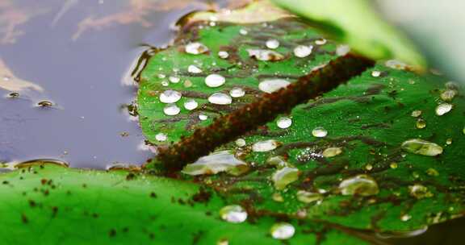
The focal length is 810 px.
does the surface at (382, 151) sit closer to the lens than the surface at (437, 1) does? Yes
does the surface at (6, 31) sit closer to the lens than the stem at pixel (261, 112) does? No
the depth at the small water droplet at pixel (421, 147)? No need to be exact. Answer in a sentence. From where the picture was taken, the small water droplet at pixel (421, 147) is about 10 inches away.
